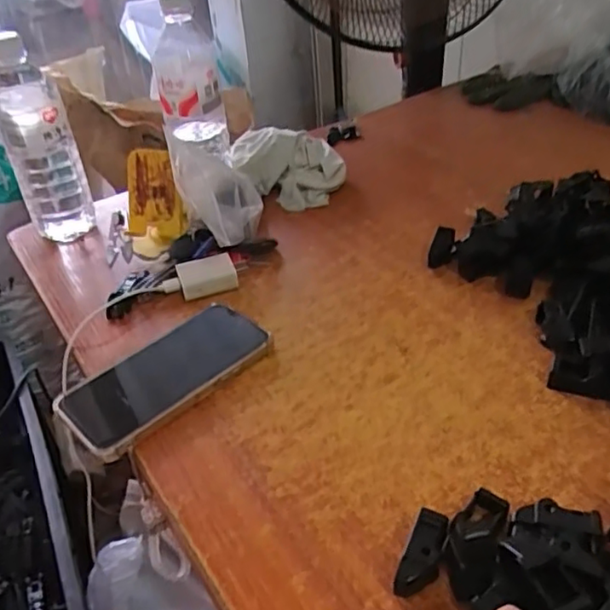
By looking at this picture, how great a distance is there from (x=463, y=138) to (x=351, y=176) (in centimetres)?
20.4

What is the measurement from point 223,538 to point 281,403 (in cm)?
11.6

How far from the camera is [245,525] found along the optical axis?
394 millimetres

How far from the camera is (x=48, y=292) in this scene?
0.62 metres

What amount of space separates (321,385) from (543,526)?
192 millimetres

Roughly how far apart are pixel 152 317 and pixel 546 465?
1.190 ft

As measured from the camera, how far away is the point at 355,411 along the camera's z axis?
46.5cm

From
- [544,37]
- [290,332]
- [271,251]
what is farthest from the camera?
[544,37]

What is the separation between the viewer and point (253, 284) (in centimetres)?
60.3

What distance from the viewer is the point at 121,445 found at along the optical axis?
1.447 ft

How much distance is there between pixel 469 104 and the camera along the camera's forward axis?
91.7cm

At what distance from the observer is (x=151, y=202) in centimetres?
64.7

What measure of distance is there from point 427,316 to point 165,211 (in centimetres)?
29.0

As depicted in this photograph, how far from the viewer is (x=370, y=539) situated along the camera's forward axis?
38.0 centimetres

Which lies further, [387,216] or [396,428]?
[387,216]

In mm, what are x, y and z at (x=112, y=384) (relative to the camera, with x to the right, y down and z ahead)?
(-158, 65, 511)

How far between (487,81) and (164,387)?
704 mm

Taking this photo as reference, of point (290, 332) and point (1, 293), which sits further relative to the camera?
point (1, 293)

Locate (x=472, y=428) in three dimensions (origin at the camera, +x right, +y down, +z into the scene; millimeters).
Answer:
(119, 88, 441)

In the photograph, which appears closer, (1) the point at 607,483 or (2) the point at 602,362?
(1) the point at 607,483

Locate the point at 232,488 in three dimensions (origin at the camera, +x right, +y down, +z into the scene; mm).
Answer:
(-49, 123, 416)

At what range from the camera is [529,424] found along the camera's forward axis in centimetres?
44.3

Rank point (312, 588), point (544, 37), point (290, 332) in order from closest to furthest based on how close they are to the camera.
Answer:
point (312, 588) → point (290, 332) → point (544, 37)
